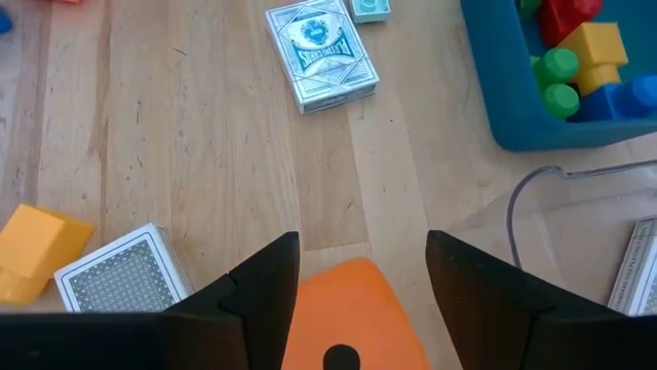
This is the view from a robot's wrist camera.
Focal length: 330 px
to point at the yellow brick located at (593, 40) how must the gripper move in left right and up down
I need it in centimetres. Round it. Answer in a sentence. 20 centimeters to the right and 7 centimeters up should do it.
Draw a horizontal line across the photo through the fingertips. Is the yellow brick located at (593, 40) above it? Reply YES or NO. YES.
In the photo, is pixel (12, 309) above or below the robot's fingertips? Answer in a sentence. Pixel (12, 309) appears below the robot's fingertips in the photo.
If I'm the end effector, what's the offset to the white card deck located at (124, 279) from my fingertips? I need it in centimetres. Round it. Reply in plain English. 14 centimeters to the left, 7 centimeters down and 8 centimeters forward, gripper frame.
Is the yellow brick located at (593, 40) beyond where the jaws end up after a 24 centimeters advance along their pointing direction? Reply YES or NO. NO.
